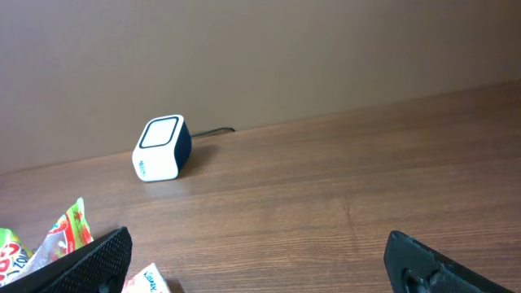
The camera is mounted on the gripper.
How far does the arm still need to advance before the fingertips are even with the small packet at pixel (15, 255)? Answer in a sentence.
Moving straight along its axis, the tool tip reaches the level of the small packet at pixel (15, 255) after 165 millimetres.
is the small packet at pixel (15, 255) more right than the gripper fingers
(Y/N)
N.
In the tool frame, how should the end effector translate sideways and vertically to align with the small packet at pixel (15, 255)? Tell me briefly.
You'd move 303 millimetres to the left and 189 millimetres down.
